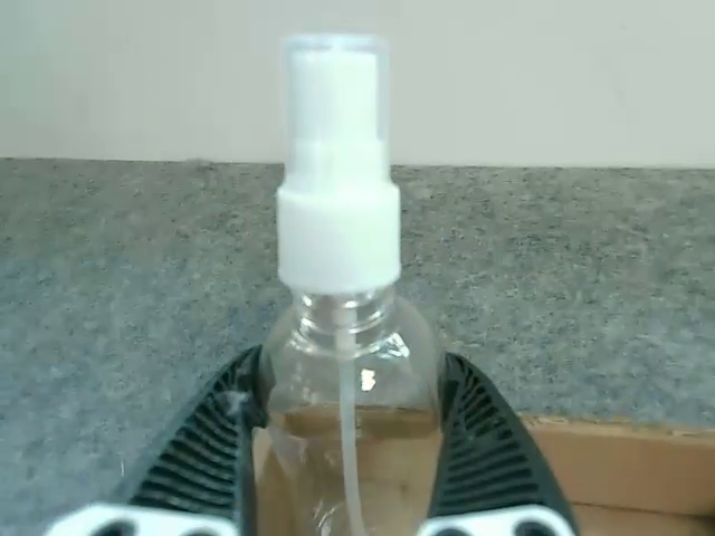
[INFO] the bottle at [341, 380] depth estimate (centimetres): 10.0
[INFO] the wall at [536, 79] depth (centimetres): 26.7
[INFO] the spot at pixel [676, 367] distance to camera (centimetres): 19.3
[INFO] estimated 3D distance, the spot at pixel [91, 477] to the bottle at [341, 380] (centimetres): 14.8
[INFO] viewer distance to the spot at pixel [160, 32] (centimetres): 29.8
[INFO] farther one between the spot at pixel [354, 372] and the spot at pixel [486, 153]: spot at pixel [486, 153]
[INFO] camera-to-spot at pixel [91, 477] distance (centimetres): 19.2
